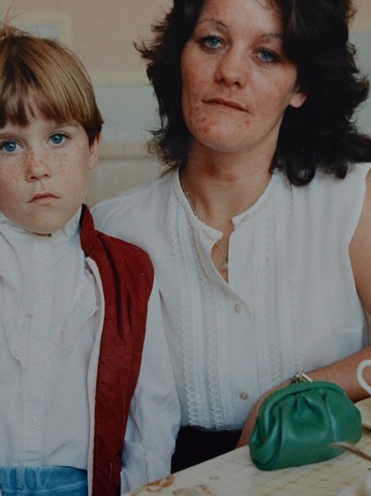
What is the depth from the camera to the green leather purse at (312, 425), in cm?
125.1
